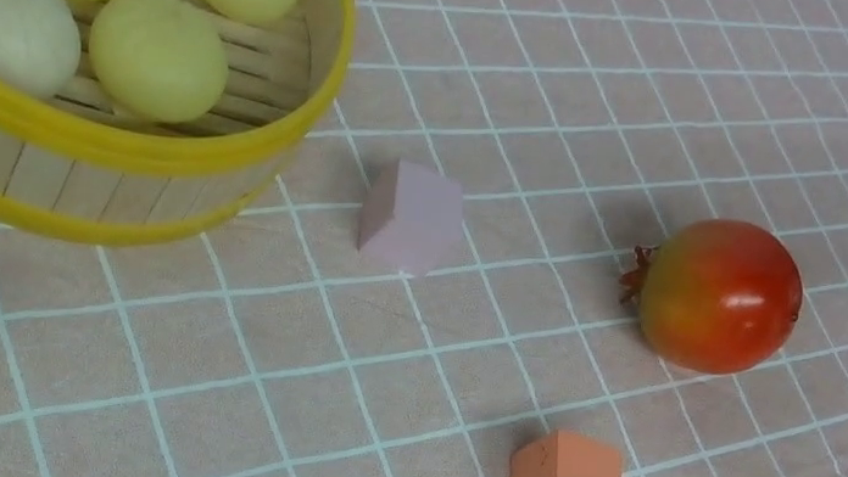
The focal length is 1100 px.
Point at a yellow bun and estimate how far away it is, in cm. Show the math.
Location: (159, 55)
Edges: (93, 25), (223, 90)
Span in pixels = √((223 − 93)² + (90 − 25)²) = 145 px
True span ≈ 5.4 cm
Depth = focal length × true span / span in pixels = 1100 × 5.4 / 145 = 41.0 cm
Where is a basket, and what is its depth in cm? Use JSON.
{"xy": [88, 177], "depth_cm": 40.1}
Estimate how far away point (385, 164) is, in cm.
53.3
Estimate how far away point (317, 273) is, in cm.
48.8
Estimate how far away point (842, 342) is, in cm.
67.1
